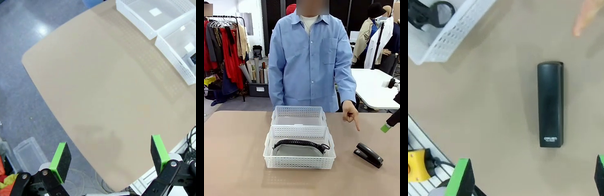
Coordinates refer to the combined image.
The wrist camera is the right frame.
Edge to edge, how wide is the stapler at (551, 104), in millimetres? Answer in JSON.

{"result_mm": 31}

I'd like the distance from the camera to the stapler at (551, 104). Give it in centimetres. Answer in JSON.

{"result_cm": 28.7}

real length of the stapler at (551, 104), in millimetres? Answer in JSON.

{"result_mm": 112}

